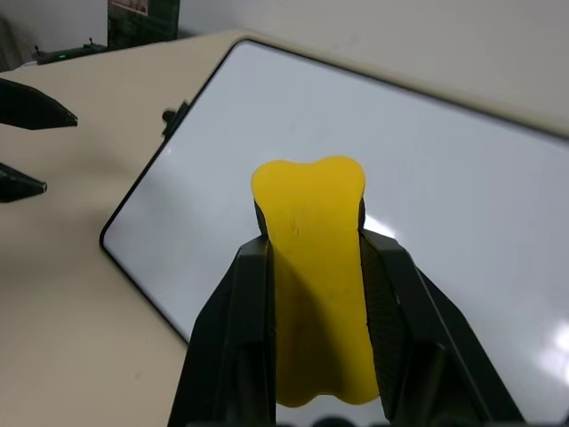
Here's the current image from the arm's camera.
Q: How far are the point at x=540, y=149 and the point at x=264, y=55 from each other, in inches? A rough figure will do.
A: roughly 7 in
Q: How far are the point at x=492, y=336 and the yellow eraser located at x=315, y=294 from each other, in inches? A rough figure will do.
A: roughly 4 in
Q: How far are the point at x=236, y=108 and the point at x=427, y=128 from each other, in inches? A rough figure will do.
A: roughly 5 in
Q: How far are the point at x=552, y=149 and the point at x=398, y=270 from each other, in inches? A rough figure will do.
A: roughly 6 in
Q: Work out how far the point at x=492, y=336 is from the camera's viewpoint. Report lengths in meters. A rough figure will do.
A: 0.15 m from the camera.
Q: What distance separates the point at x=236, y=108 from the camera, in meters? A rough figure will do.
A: Roughly 0.25 m from the viewpoint.
